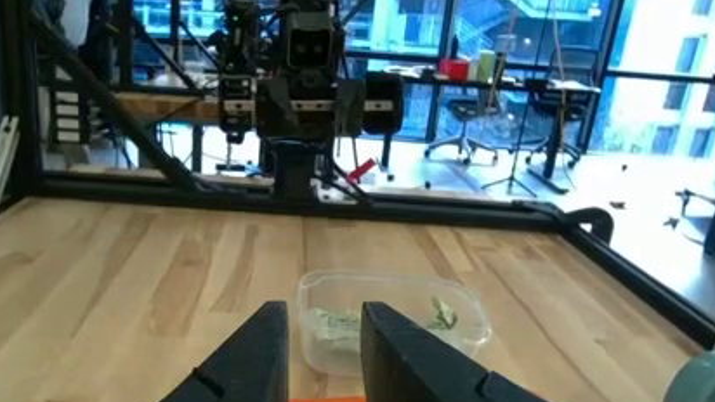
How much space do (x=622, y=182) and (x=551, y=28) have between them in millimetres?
1176

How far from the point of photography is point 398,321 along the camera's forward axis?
9.8 cm

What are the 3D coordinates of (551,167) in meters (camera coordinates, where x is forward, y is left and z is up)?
(4.132, -1.317, 0.226)

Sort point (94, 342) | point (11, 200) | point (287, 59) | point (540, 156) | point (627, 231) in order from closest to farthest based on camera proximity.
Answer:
point (94, 342), point (287, 59), point (11, 200), point (627, 231), point (540, 156)

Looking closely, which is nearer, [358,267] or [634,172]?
[358,267]

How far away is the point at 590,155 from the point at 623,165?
254 millimetres

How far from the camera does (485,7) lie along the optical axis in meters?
4.094

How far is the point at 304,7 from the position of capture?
0.581 meters

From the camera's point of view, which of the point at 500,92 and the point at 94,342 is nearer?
the point at 94,342

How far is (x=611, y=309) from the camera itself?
1.935 feet

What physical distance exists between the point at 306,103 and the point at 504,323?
0.281 metres

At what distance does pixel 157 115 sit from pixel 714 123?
163.96 inches

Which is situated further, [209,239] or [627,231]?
[627,231]

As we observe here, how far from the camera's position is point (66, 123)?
5.334 ft

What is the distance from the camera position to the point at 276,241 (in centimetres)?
66.1

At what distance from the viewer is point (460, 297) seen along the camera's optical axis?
517 millimetres

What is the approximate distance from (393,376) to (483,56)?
411.0 centimetres

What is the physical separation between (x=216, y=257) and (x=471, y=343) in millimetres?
290

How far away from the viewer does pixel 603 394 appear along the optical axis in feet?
1.443

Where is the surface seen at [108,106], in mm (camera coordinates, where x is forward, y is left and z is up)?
(726, 331, 127)

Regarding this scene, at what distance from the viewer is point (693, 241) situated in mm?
3784

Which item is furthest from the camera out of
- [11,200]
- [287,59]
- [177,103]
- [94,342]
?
[177,103]

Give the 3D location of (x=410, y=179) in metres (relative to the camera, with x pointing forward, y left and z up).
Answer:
(3.583, -0.313, 0.129)
